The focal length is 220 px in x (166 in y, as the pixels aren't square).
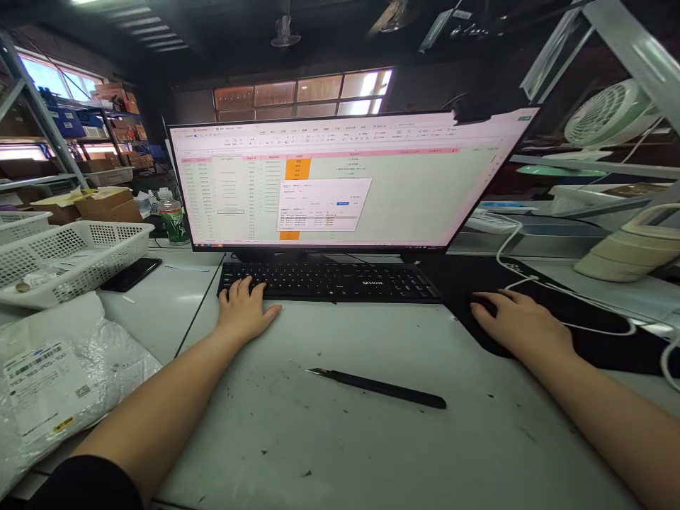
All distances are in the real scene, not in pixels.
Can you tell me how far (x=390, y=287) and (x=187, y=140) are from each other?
21.27 inches

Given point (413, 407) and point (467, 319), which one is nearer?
point (413, 407)

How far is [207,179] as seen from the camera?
0.357 meters

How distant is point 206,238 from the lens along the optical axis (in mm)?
436

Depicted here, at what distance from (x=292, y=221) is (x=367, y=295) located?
0.816 ft

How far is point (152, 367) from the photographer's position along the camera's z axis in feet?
0.820

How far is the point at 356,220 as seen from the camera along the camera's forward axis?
508 millimetres

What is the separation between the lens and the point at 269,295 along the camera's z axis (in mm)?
454

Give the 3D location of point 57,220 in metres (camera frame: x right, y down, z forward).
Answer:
(-0.873, -0.155, 0.423)

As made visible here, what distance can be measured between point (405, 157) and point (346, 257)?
323 millimetres

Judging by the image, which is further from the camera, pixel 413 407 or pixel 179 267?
pixel 179 267

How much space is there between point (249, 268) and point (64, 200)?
2.402 feet

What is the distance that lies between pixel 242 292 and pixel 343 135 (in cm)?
38.6

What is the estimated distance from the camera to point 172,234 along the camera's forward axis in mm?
580

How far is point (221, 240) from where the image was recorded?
1.484 ft

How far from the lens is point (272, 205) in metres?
0.431

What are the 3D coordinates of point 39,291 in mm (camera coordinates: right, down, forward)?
(-514, 93, 221)

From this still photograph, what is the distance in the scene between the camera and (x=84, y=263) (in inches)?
12.03

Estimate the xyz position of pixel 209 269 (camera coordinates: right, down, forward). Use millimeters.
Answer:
(-318, 51, 513)

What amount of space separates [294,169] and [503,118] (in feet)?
0.979
